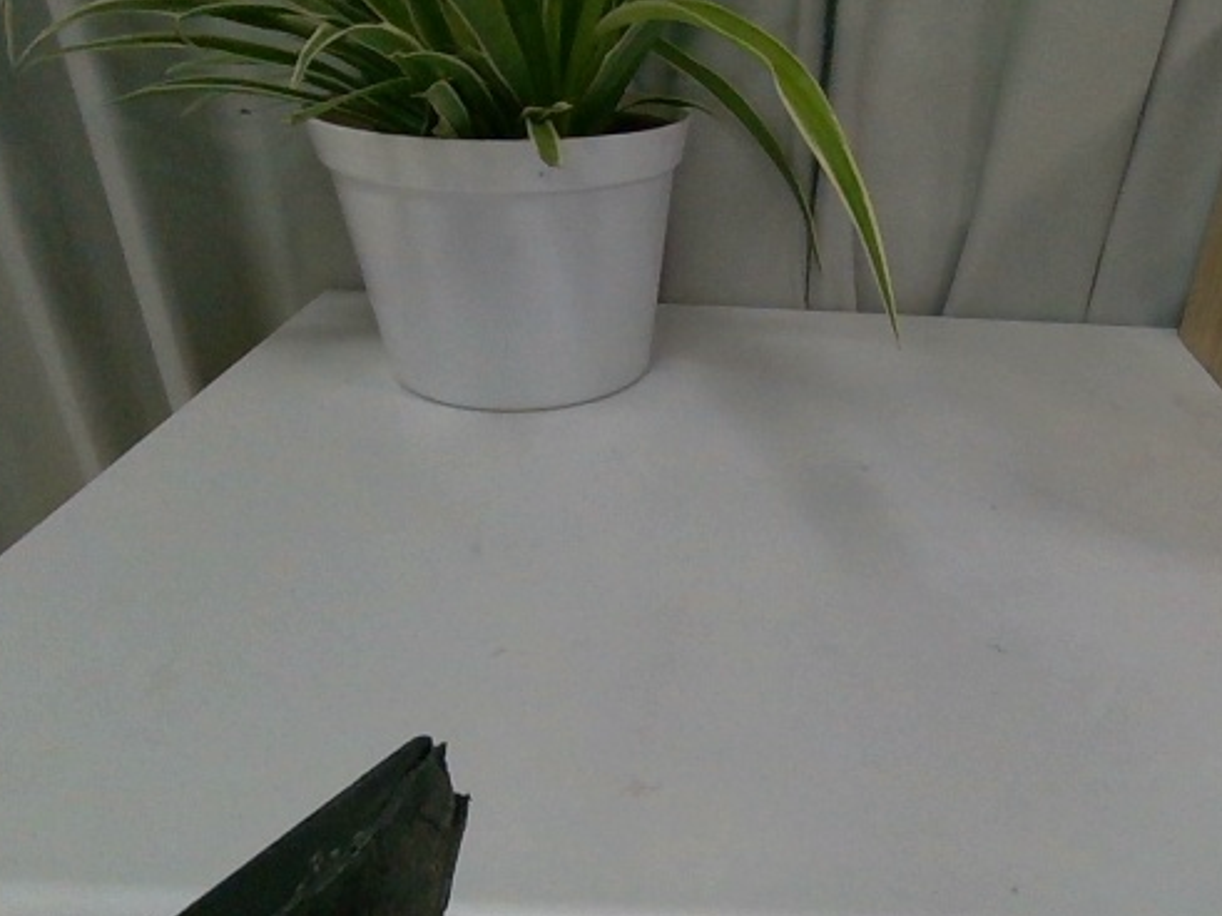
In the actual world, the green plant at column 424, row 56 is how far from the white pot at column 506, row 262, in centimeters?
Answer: 9.4cm
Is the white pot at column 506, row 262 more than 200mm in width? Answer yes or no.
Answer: no
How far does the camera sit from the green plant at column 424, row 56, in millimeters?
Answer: 370mm
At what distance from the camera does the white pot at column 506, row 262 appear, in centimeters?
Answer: 44.7cm
